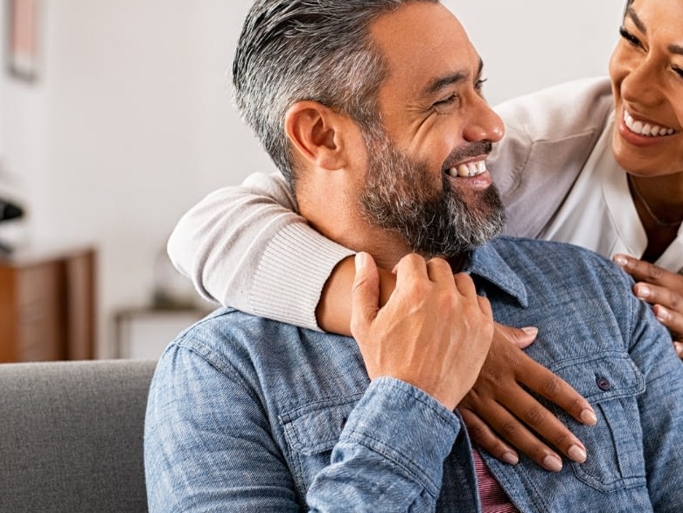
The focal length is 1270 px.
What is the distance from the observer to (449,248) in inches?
57.0

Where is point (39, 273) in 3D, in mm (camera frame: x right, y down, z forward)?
(-1135, 64, 4825)

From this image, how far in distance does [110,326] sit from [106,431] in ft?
18.1

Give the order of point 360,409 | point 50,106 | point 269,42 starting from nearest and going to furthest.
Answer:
point 360,409
point 269,42
point 50,106

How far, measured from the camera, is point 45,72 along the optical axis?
6.80m

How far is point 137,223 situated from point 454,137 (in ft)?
18.6

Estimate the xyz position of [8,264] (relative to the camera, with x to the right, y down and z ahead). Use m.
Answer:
(-1.12, 0.03, 4.31)

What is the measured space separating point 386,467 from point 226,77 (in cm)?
590

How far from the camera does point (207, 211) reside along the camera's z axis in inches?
59.7

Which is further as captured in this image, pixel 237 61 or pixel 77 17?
pixel 77 17

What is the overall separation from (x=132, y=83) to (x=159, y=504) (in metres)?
5.88

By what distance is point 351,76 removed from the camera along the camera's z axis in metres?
1.44

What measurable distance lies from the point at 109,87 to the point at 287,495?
5.90 meters

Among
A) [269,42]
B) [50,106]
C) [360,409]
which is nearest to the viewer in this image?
[360,409]

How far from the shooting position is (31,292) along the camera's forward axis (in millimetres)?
4661

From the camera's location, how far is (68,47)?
22.6 ft

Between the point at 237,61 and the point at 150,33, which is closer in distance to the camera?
the point at 237,61

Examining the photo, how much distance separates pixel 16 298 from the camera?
4.35 metres

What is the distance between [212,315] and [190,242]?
89mm

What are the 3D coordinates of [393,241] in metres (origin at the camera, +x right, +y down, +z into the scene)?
(0.06, -0.02, 1.48)

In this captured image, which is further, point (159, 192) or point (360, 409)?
point (159, 192)

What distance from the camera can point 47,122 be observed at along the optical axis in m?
6.87

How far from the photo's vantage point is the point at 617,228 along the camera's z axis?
1.70 metres
